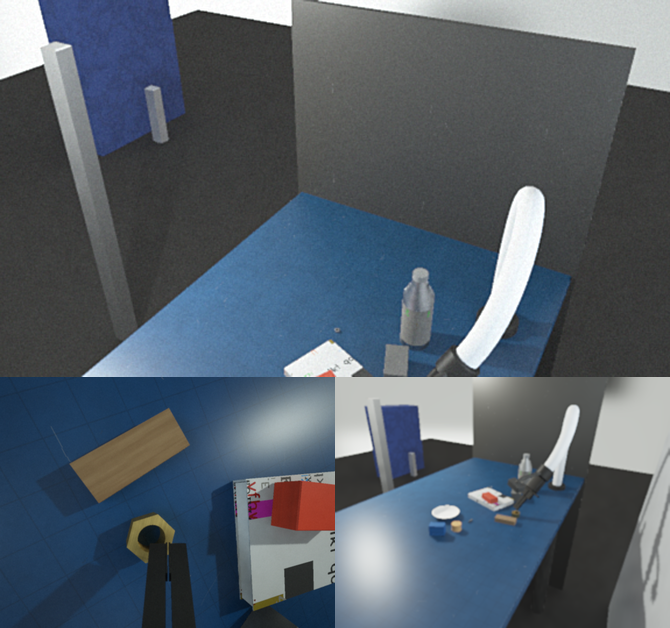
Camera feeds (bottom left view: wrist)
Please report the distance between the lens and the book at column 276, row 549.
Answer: Approximately 15.2 centimeters.
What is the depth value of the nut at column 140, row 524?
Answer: It's 11.7 centimeters away.
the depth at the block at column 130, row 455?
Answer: Its depth is about 11.3 centimeters.
